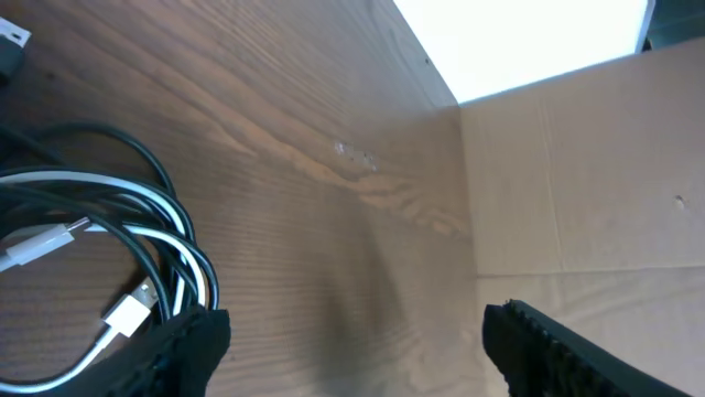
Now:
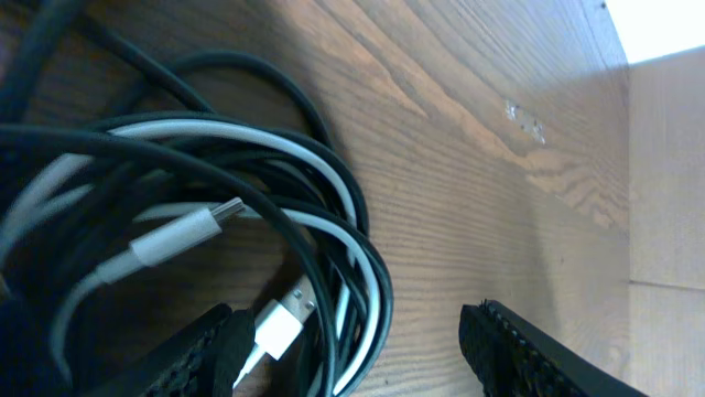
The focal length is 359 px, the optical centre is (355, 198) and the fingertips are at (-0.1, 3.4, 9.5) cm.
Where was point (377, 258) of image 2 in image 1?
[205, 257]
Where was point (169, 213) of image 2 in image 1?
[32, 231]
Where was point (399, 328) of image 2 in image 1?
[241, 316]
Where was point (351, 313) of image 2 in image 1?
[187, 297]
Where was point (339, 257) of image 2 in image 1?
[175, 259]
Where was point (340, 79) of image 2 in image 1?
[177, 135]
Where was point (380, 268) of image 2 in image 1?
[207, 264]
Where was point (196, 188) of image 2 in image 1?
[54, 214]
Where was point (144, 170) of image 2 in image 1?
[14, 205]
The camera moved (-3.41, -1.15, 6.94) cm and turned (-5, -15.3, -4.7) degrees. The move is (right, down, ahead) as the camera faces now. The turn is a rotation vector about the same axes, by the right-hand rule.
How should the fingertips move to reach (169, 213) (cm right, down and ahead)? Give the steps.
In image 1: (32, 231)
Lens distortion: small
Corrected for the turn = (32, 231) rotated by (5, 15.3, 4.7) degrees = (175, 178)
Disparity in y = 178 - 213 = -35 px
Pixels from centre = 178 - 198 = -20 px
Depth = (focal length * move down - pixels from centre * move ahead) / disparity = (359 * (-1.15) - (-20) * 6.94) / (-35) = (-412.85 - (-138.8)) / (-35) = -274.05 / (-35) = 7.8 cm
Right of the camera = (x - centre x) * depth / focal length = (169 - 355) * 7.8 / 359 = -4.0 cm
Down from the camera = (y - centre y) * depth / focal length = (213 - 198) * 7.8 / 359 = 0.3 cm
From the fingertips = (right, down, depth) - fingertips = (-4.0, 0.3, 7.8) - (-0.1, 3.4, 9.5) = (-3.9, -3.1, -1.7) cm
Would closing now pinch that exact spot? no
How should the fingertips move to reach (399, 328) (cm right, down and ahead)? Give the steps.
In image 1: (241, 316)
Lens distortion: small
Corrected for the turn = (241, 316) rotated by (5, 15.3, 4.7) degrees = (335, 272)
Disparity in x = 335 - 399 = -64 px
Pixels from centre = 335 - 355 = -20 px
Depth = (focal length * move right - pixels from centre * move ahead) / disparity = (359 * (-3.41) - (-20) * 6.94) / (-64) = (-1224.19 - (-138.8)) / (-64) = -1085.39 / (-64) = 17.0 cm
Right of the camera = (x - centre x) * depth / focal length = (399 - 355) * 17.0 / 359 = 2.1 cm
Down from the camera = (y - centre y) * depth / focal length = (328 - 198) * 17.0 / 359 = 6.2 cm
From the fingertips = (right, down, depth) - fingertips = (2.1, 6.2, 17.0) - (-0.1, 3.4, 9.5) = (2.2, 2.8, 7.5) cm
Would closing now pinch that exact spot? no
